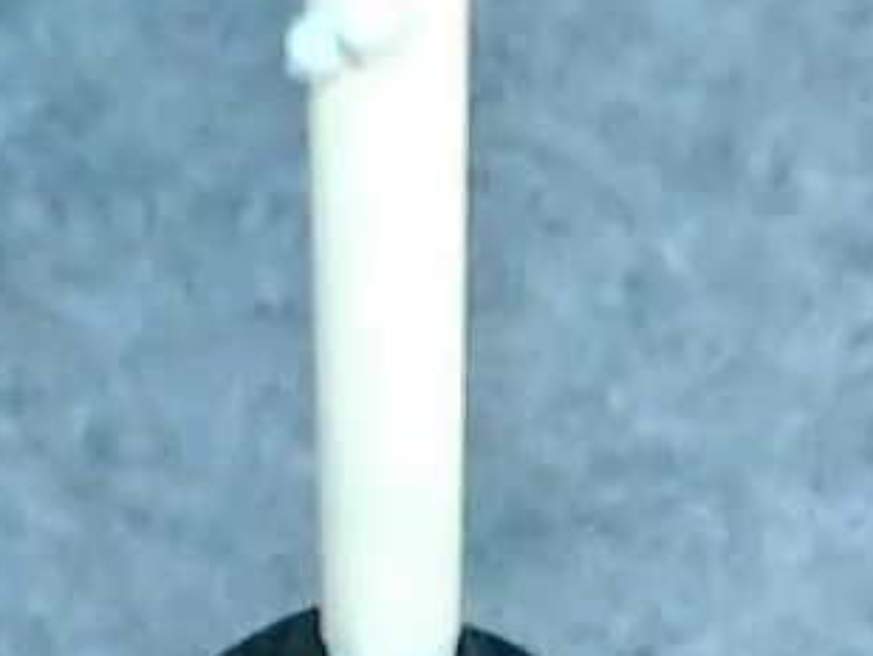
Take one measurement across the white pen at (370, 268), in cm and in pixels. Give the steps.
Actual span ≈ 1.3 cm
Opposite edges: (312, 268), (468, 270)
Span in the image = √((468 - 312)² + (270 - 268)²) = 156 px
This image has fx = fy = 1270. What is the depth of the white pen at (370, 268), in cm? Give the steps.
Distance from the camera = focal length · actual span / span in the image = 1270 · 1.3 / 156 = 10.6 cm
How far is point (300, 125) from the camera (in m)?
0.13
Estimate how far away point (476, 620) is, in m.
0.17
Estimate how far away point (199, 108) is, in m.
0.12
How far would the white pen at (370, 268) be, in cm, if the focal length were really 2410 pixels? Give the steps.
Distance from the camera = focal length · actual span / span in the image = 2410 · 1.3 / 156 = 20.1 cm
